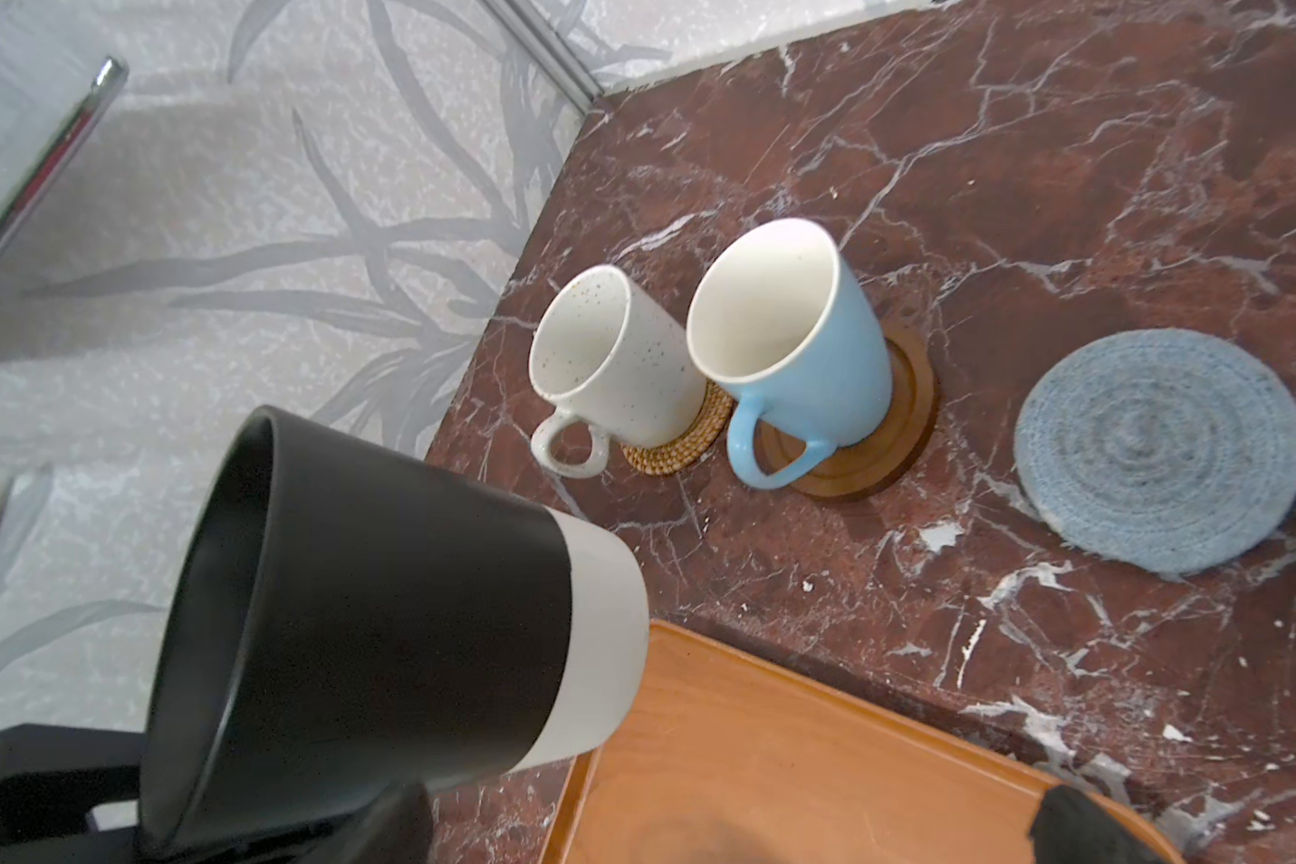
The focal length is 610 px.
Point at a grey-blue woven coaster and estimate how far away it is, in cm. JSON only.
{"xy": [1158, 428], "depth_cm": 27.2}
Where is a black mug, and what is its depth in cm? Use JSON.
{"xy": [410, 625], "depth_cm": 13.2}
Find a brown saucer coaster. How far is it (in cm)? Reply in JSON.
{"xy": [863, 466], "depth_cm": 34.5}
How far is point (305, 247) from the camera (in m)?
0.601
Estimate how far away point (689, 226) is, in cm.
53.4
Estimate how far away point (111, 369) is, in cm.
51.8
